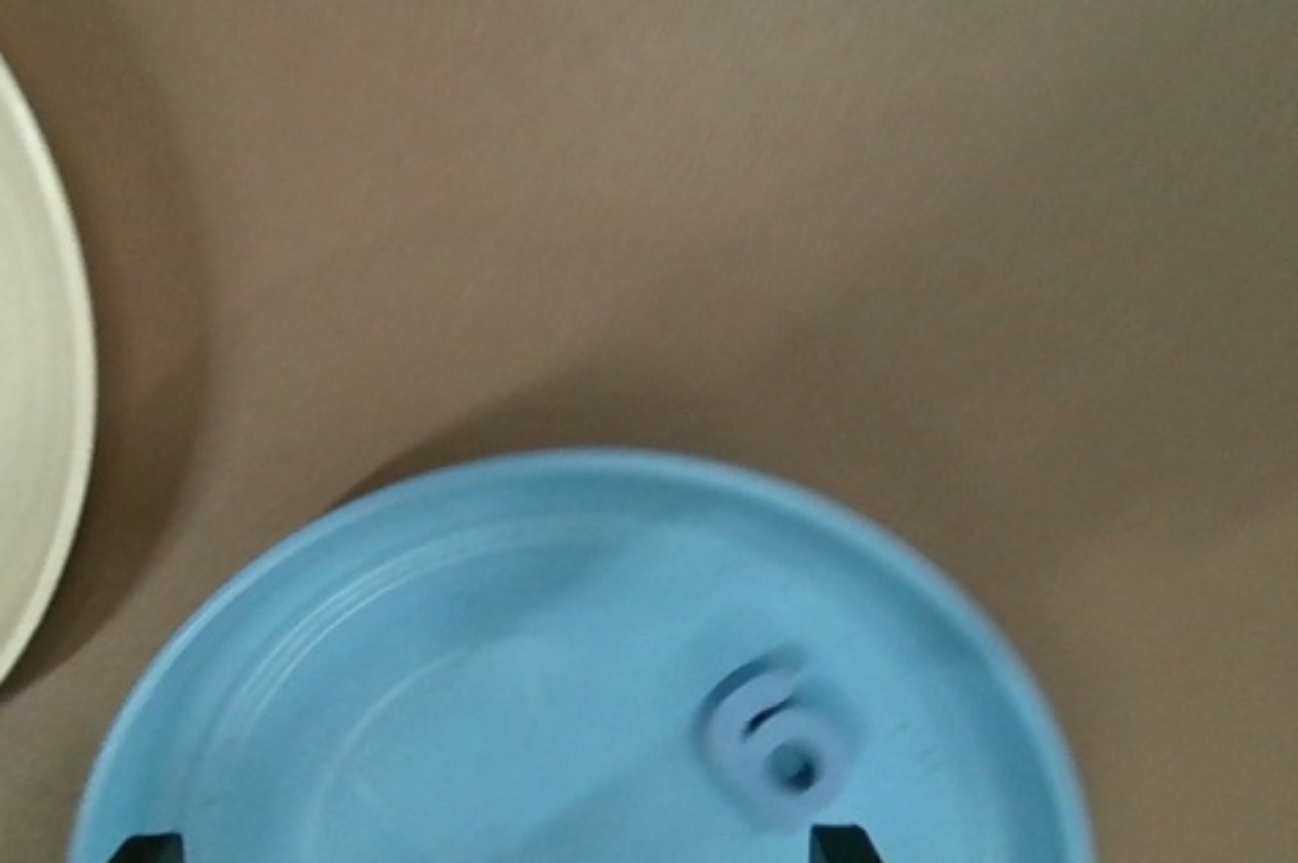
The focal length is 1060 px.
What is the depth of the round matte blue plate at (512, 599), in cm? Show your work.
Actual size ~ 18.4 cm
Opposite edges: (88, 782), (1078, 782)
Apparent size = 1078 - 88 = 990 px
Depth = focal length * actual size / apparent size = 1060 * 18.4 / 990 = 19.7 cm
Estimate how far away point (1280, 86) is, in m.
0.201
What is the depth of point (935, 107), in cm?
20.1
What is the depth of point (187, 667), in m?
0.194
